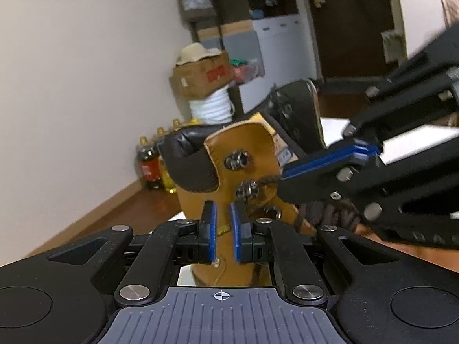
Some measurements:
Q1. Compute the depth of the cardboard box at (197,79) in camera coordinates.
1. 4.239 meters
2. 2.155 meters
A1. 2

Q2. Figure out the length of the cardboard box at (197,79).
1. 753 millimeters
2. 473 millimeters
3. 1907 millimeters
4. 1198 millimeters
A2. 2

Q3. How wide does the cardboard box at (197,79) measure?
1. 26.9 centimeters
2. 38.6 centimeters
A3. 1

